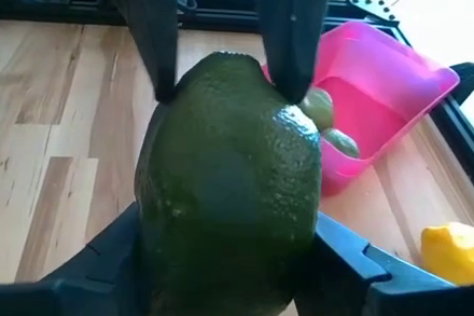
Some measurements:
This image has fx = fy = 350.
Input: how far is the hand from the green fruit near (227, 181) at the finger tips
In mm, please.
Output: 37 mm.
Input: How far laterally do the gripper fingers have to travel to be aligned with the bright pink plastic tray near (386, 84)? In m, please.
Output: Right: 0.208 m.
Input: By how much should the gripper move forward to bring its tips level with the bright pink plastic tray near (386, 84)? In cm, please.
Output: 30.3 cm.
